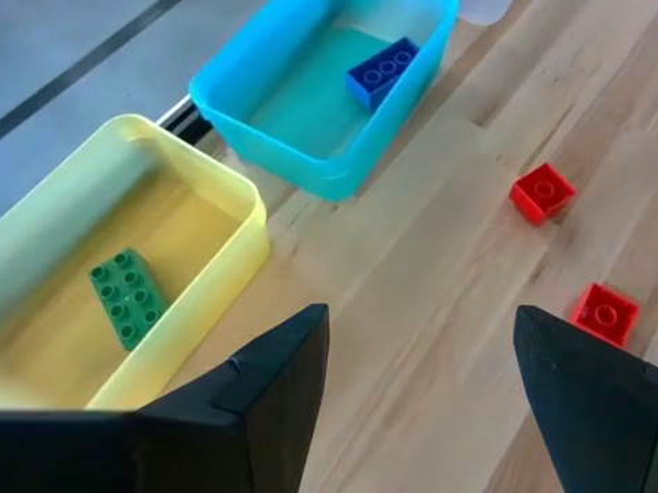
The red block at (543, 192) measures 4 centimeters across.
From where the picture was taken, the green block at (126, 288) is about 29 centimeters away.
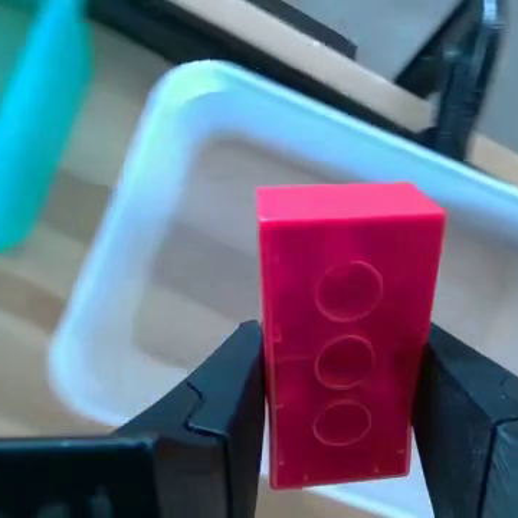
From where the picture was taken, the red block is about 8 centimeters away.
